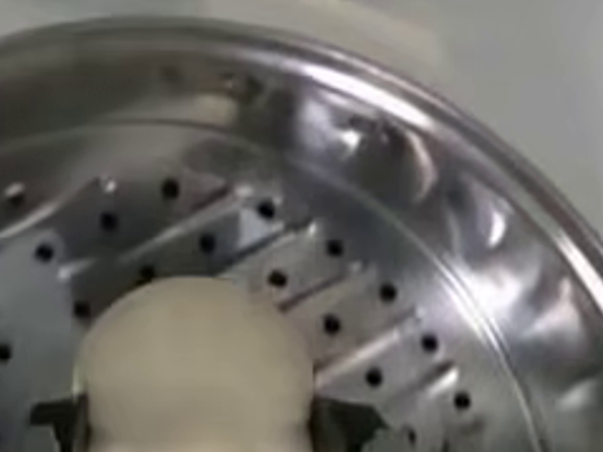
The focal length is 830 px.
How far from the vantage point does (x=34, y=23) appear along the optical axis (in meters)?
0.428

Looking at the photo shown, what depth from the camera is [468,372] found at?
28.5cm

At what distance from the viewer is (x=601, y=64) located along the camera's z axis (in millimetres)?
528

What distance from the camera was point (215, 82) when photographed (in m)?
0.244

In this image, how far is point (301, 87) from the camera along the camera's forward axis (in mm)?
244

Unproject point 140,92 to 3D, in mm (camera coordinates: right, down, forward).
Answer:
(-51, -42, 257)

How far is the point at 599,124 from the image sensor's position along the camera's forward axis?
20.41 inches

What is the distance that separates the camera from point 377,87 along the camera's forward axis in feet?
0.790

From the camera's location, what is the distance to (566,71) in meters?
0.520

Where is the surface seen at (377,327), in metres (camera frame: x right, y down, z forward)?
(0.024, 0.034, 0.283)

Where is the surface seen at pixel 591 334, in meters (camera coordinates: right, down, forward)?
(0.086, 0.033, 0.269)

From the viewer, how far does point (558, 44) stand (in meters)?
0.522
